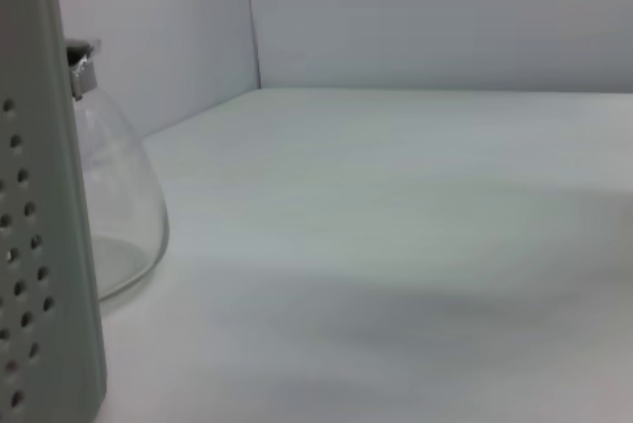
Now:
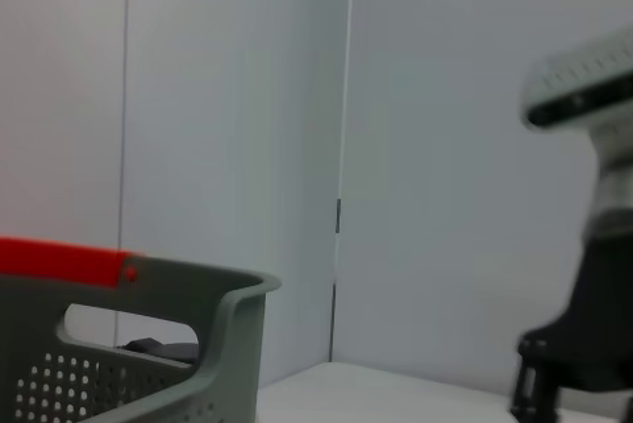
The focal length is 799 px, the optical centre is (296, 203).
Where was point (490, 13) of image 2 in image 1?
out of view
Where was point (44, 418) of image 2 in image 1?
out of view
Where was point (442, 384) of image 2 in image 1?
[393, 89]
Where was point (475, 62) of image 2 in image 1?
out of view
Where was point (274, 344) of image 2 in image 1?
[181, 68]
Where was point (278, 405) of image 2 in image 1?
[193, 135]
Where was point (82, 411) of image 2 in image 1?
out of view
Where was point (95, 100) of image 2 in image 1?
out of view
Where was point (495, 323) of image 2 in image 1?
[450, 2]
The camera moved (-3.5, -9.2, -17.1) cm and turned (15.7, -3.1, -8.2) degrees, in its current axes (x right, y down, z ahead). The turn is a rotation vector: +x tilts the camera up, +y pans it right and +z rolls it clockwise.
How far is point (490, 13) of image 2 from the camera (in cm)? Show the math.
Same point in image 1: out of view, so can't triangulate
Estimated depth ~ 91.3 cm
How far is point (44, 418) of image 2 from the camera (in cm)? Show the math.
Same point in image 1: out of view, so can't triangulate
Estimated depth ~ 52.0 cm
